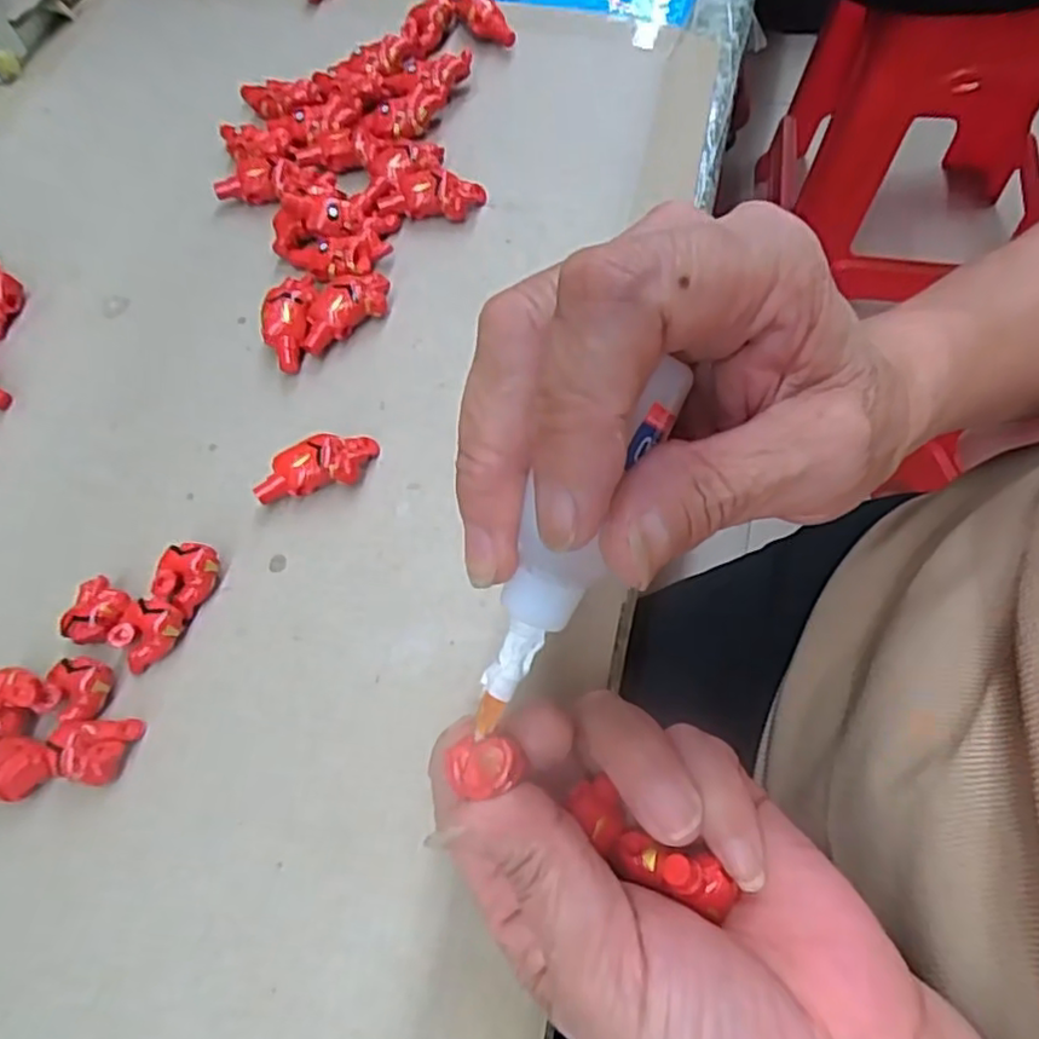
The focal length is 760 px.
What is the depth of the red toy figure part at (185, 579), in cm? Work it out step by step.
Edges: (205, 544), (174, 606)
Physical size ≈ 2.2 cm
Size in pixels = sqrt((205 - 174)^2 + (606 - 544)^2) = 69 px
Depth = focal length * physical size / size in pixels = 760 * 2.2 / 69 = 24.2 cm
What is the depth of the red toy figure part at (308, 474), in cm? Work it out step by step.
Edges: (256, 485), (378, 457)
Physical size ≈ 4.3 cm
Size in pixels = sqrt((378 - 256)^2 + (485 - 457)^2) = 125 px
Depth = focal length * physical size / size in pixels = 760 * 4.3 / 125 = 26.1 cm
